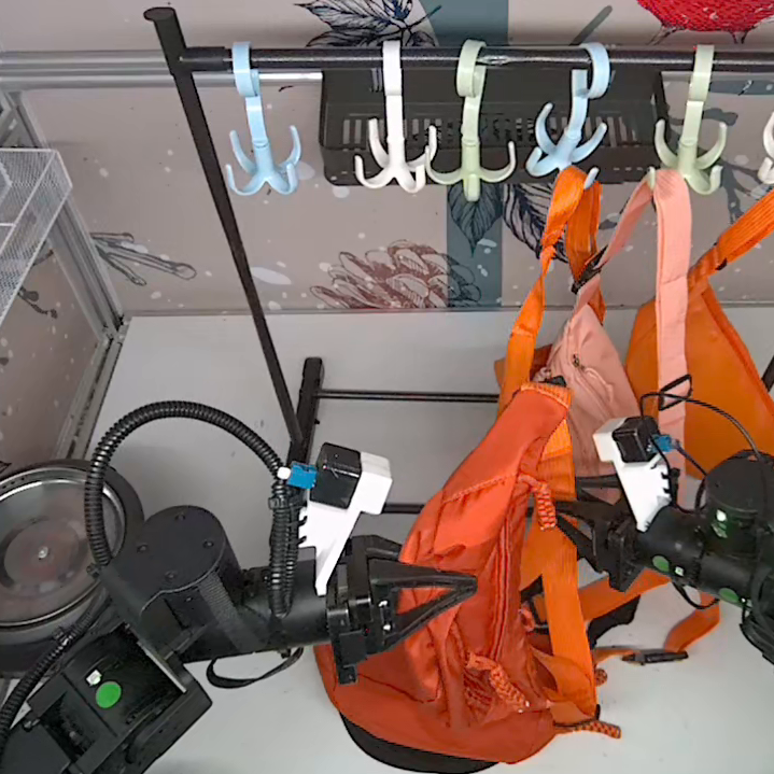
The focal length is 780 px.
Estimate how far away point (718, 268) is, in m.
0.809
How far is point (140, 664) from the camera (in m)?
0.496
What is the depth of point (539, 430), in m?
0.540
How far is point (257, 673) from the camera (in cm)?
55.5
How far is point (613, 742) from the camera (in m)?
0.817
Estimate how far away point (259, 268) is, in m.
1.208
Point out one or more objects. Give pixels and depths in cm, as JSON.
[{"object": "black waist bag", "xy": [411, 757], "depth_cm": 79.9}]
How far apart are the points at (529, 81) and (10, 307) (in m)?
0.573
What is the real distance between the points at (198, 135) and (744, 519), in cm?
54.8
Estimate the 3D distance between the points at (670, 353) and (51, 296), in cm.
86.7
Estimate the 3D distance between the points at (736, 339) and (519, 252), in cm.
38.1
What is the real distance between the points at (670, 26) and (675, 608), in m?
0.694
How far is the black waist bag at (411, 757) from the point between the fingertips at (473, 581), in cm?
35.1
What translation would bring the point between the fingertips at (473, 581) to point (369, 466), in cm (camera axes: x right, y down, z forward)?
-6.8, -8.7, -5.0
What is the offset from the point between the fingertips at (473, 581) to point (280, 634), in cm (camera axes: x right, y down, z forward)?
-12.8, 2.5, -3.7
